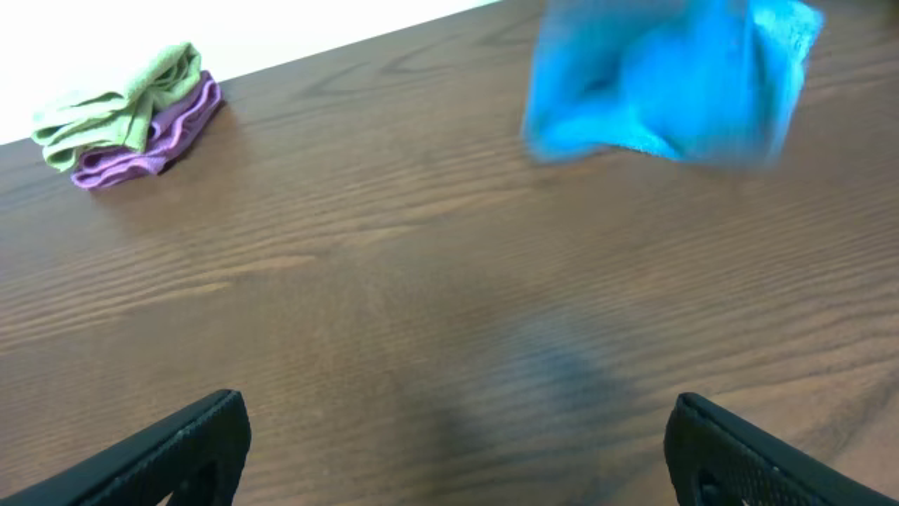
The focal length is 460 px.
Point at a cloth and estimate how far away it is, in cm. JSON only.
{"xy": [110, 166], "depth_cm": 41.3}
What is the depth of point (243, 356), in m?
0.27
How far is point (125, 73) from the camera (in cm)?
39.2
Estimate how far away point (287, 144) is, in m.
0.43
